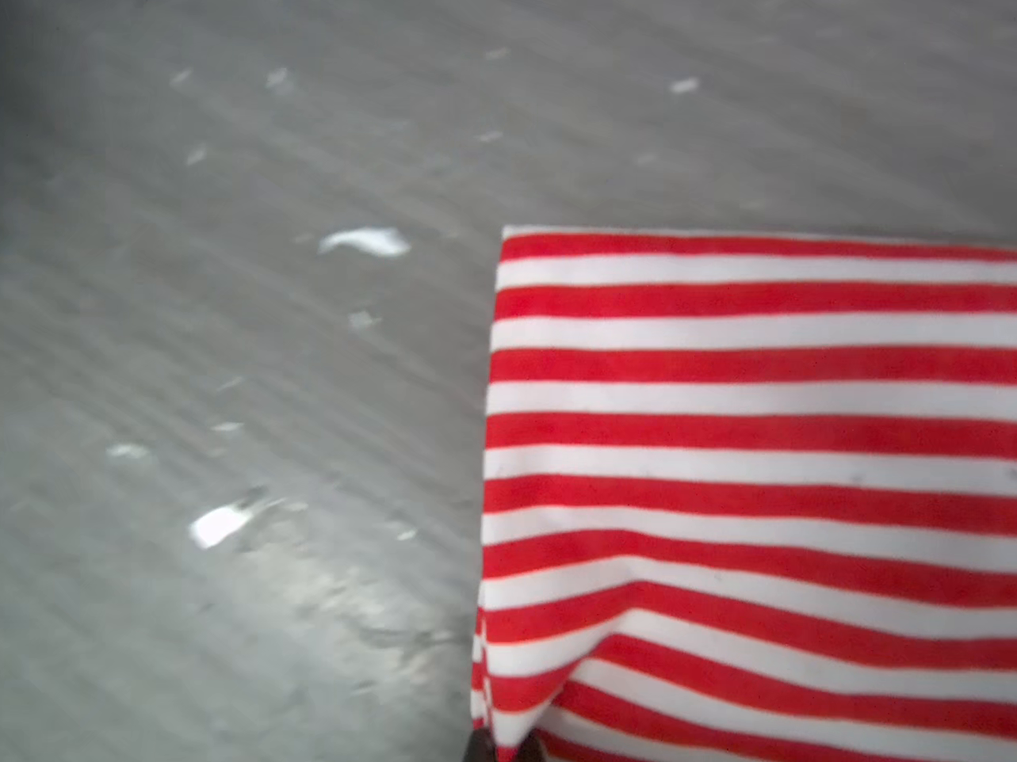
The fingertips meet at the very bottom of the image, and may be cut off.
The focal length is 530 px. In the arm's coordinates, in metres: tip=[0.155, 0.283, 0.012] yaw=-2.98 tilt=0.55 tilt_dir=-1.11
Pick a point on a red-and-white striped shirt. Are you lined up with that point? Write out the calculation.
Red-and-white striped shirt: at (888, 595)
Going straight down, the gripper lands at: (507, 741)
Gap right in the image ≈ 0.061 m
Gap up in the image ≈ 0.028 m
Image right, in the arm's axes = (cos(yaw), sin(yaw)) = (cos(-2.98), sin(-2.98)) = (-0.987, -0.161)
Image up, in the arm's axes = (-sin(yaw), cos(yaw)) = (0.161, -0.987)
Move = gap right · image right + gap up · image up = 0.061 · (-0.987, -0.161) + 0.028 · (0.161, -0.987) = (-0.056, -0.037) m
Goal = tip + move = (0.155, 0.283) + (-0.056, -0.037) = (0.099, 0.246) m
Distance to move = √((-0.056)² + (-0.037)²) = 0.067 m
Lined up (within 0.02 m)? 0.067 ≥ 0.02, so no
